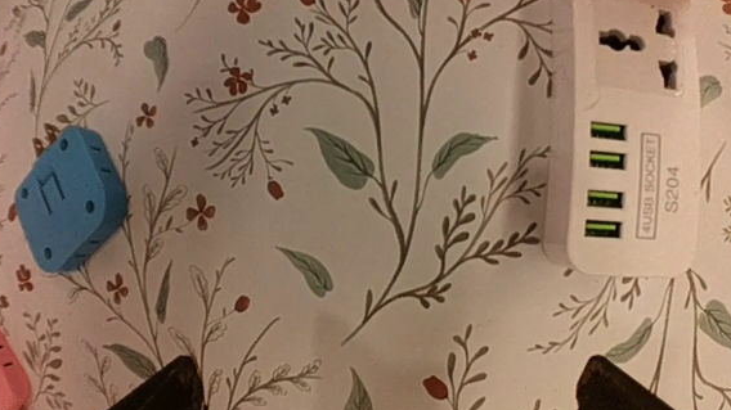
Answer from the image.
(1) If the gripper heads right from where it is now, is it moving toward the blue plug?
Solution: No.
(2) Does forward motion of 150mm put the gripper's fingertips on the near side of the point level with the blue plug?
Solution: No.
